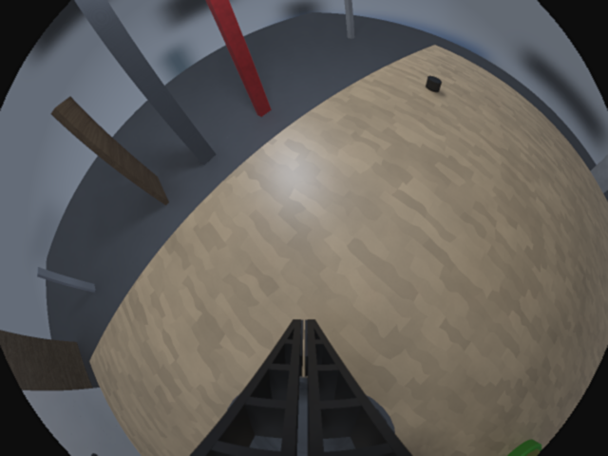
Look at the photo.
Prompt: the cap at pixel <433, 84> further than 40 cm from cam
Response: no

Prompt: The spot at <280, 211> vs the spot at <341, 304>: is the first one farther from the camera?
Response: yes

Prompt: The spot at <104, 285> — depth? Give it in centimetres. A rough figure will do.
Response: 113 cm from the camera.

Prompt: Work out which of the spot at <488, 317> and the spot at <179, 269> is closer to the camera.
Response: The spot at <488, 317>, by the look of it.

Prompt: Looking at this photo, what's the depth of the spot at <446, 298>? Give it in centimetres. A rough figure will do.
Response: Roughly 12 cm.

Prompt: What's the camera's distance to the spot at <318, 106>? Give it in centimetres. A rough figure will do.
Response: It's about 21 cm away.

Prompt: what's the real distance the spot at <446, 298> to the cap at pixel <433, 84>
Give it in centimetres. A rough figure will do.
Response: Roughly 27 cm.

Prompt: Could you work out the distance between the spot at <341, 304> and the spot at <104, 285>? Give it in centimetres. A rough figure will do.
Response: I get 212 cm.

